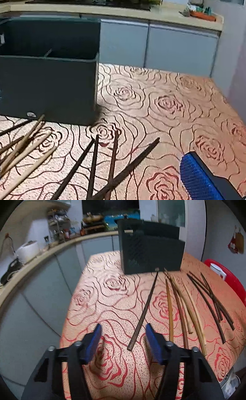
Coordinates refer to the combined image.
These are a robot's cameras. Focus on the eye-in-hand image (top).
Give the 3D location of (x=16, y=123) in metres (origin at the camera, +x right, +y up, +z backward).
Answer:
(-0.177, -0.041, -0.344)

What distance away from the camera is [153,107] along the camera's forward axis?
0.44 m

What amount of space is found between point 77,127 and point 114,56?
2.894ft

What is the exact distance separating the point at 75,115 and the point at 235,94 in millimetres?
820

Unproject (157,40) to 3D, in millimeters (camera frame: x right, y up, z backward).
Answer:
(186, 307, -1128)

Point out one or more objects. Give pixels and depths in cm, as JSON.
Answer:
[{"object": "rose-patterned tablecloth", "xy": [183, 110], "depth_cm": 44.5}, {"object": "dark compartmented organizer", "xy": [41, 81], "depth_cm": 32.3}]

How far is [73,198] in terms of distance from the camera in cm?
23.7

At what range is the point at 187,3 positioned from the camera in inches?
59.85

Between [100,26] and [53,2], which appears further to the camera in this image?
[53,2]

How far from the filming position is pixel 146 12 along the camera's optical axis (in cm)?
107.4

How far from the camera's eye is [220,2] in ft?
3.58

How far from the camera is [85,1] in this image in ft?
4.04

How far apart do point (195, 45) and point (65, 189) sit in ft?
3.47

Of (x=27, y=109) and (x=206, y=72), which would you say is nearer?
(x=27, y=109)

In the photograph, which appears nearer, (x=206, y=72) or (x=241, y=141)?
(x=241, y=141)

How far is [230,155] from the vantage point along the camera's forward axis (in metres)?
0.33

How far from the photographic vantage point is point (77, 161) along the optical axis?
0.29 m

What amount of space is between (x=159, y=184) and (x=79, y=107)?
16.8 centimetres
